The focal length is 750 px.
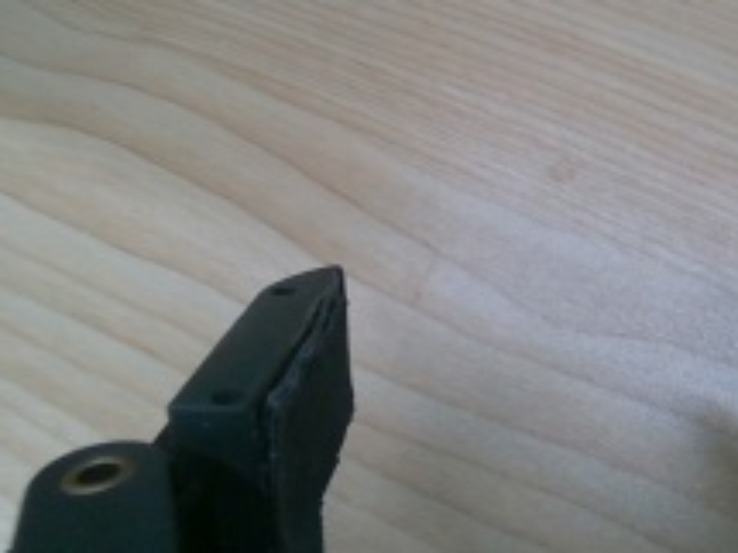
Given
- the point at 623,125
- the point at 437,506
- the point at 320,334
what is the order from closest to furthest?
the point at 320,334
the point at 437,506
the point at 623,125

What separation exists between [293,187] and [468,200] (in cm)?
3.4

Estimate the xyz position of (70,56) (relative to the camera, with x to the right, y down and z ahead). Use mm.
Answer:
(-65, -49, 179)

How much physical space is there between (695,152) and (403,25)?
69mm

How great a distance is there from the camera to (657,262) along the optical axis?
0.12m

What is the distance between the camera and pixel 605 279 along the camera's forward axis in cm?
12.4

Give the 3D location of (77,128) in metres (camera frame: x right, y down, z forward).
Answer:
(-0.060, -0.031, 0.168)

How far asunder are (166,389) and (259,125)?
57 millimetres

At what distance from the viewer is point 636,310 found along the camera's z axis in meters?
0.12

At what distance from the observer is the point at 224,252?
144 millimetres

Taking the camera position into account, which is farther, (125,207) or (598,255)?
(125,207)

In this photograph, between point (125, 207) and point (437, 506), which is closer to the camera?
point (437, 506)

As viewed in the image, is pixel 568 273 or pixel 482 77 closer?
pixel 568 273

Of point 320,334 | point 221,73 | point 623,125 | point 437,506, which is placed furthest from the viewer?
point 221,73

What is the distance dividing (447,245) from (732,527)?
6.6 cm

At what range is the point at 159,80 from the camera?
6.69 inches

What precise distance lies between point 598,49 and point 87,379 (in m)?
0.12

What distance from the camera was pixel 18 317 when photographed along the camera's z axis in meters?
0.15

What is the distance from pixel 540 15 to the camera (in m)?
0.16

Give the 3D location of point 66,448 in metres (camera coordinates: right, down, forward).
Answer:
(-0.048, 0.028, 0.132)

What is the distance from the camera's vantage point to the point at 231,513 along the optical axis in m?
0.07

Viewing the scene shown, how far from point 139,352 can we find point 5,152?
60 mm

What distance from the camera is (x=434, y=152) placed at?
14.5 centimetres
